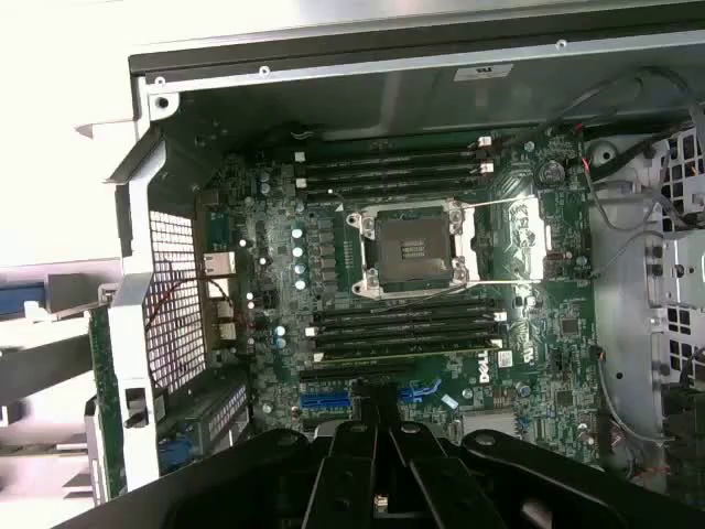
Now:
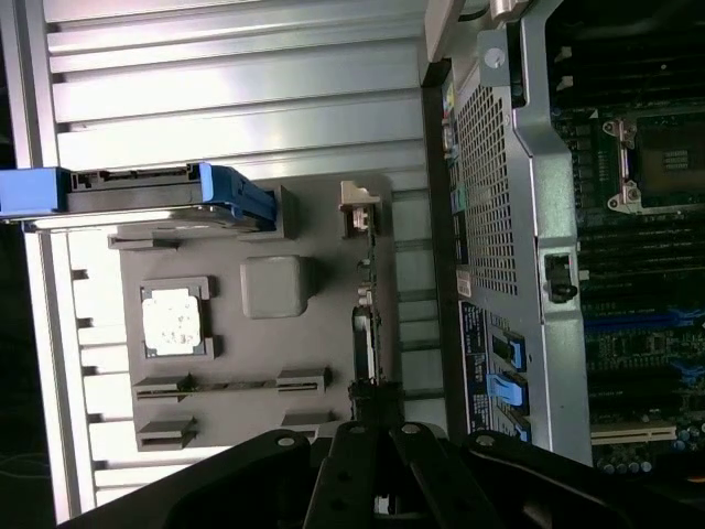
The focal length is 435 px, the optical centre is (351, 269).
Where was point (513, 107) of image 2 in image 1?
[123, 256]
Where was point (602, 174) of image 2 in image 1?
[347, 262]
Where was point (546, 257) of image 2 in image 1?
[127, 390]
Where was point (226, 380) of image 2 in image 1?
[27, 444]
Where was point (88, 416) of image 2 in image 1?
out of view
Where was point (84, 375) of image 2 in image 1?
out of view
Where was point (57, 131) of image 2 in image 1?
out of view
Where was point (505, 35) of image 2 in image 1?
[114, 196]
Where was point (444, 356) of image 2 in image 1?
hidden
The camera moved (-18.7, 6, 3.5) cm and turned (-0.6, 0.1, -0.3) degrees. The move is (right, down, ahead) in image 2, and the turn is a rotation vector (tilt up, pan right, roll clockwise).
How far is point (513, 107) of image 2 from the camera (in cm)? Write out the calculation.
Same point in image 1: (123, 256)
Lens distortion: small
Corrected for the turn = (123, 256) rotated by (0.6, -0.1, 0.3) degrees = (122, 250)
Disparity in x = 122 - 513 = -391 px
Pixels from centre = 122 - 351 = -229 px
Depth = (focal length * move right - pixels from centre * move ahead) / disparity = (435 * (-18.7) - (-229) * 3.5) / (-391) = (-8134.5 - (-801.5)) / (-391) = -7333 / (-391) = 18.8 cm
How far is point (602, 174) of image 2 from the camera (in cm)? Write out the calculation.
Same point in image 1: (347, 262)
Lens distortion: small
Corrected for the turn = (347, 262) rotated by (0.6, -0.1, 0.3) degrees = (346, 257)
Disparity in x = 346 - 602 = -256 px
Pixels from centre = 346 - 351 = -5 px
Depth = (focal length * move right - pixels from centre * move ahead) / disparity = (435 * (-18.7) - (-5) * 3.5) / (-256) = (-8134.5 - (-17.5)) / (-256) = -8117 / (-256) = 31.7 cm
